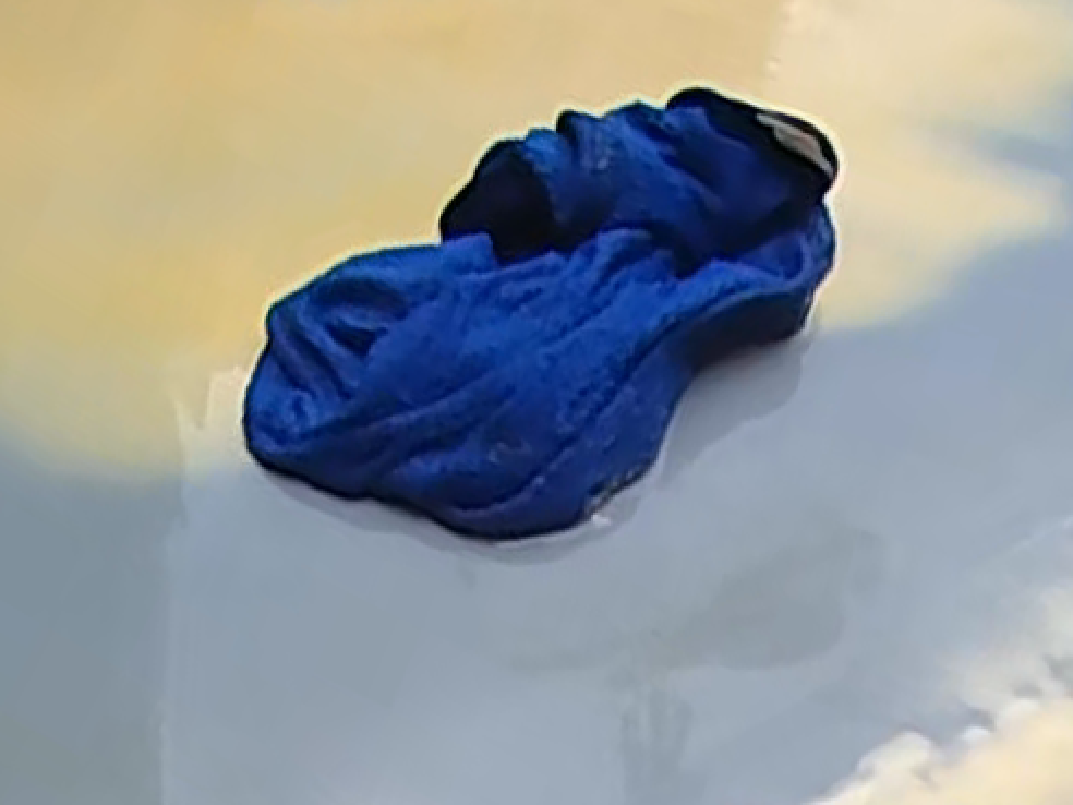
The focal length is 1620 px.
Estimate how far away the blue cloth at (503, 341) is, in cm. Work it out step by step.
Edge pixels: (314, 489), (814, 127)
Real span ≈ 19.4 cm
Span in the image = √((814 − 314)² + (489 − 127)²) = 617 px
Distance = focal length × real span ÷ span in the image = 1620 × 19.4 ÷ 617 = 50.9 cm
